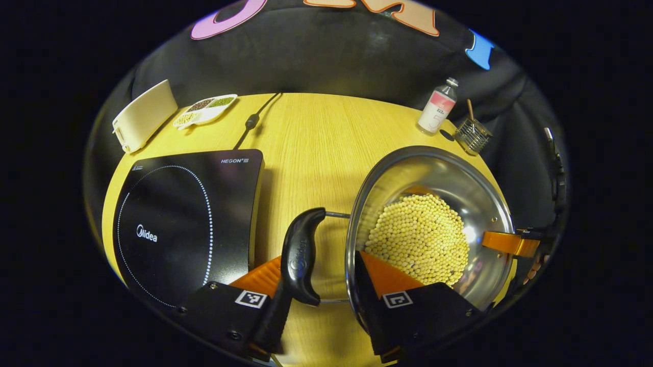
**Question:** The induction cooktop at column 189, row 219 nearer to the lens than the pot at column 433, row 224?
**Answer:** Yes.

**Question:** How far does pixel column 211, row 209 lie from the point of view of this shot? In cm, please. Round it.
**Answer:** 12 cm.

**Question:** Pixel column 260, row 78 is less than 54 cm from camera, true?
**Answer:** Yes.

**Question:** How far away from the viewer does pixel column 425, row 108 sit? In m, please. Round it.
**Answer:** 0.28 m.

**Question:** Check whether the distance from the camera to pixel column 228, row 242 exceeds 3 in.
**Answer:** Yes.

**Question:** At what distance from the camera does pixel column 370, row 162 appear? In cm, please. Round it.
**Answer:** 23 cm.

